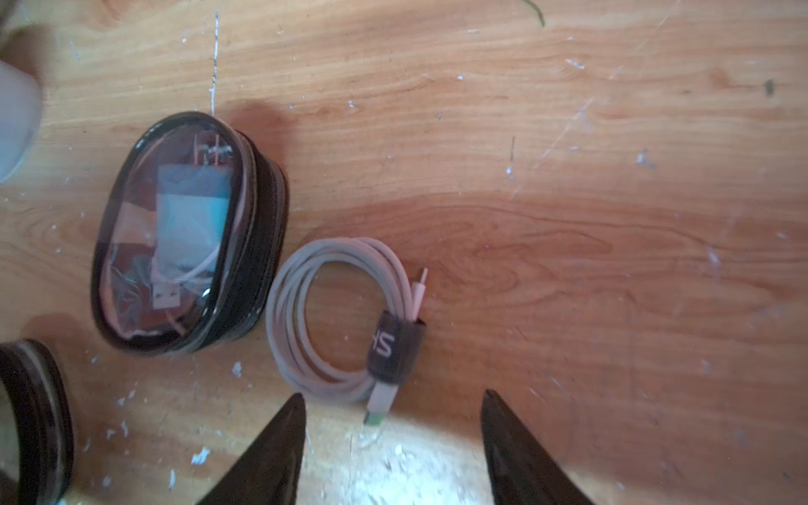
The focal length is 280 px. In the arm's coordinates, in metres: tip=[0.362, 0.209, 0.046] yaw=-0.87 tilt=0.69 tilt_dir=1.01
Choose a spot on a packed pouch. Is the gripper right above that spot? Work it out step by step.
Packed pouch: pixel (188, 231)
Going straight down, the gripper lands at: (415, 382)
Offset right in the picture ~ -0.100 m
Offset up in the picture ~ 0.062 m
Picture right, in the arm's axes = (cos(yaw), sin(yaw)) = (cos(-0.87), sin(-0.87)) = (0.645, -0.764)
Picture up, in the arm's axes = (-sin(yaw), cos(yaw)) = (0.764, 0.645)
Move = offset right * picture right + offset up * picture up = -0.100 * (0.645, -0.764) + 0.062 * (0.764, 0.645) = (-0.017, 0.116) m
Goal = tip + move = (0.362, 0.209) + (-0.017, 0.116) = (0.345, 0.325) m
Distance to move = sqrt((-0.017)**2 + 0.116**2) = 0.117 m
Lined up (within 0.02 m)? 0.117 >= 0.02, so no
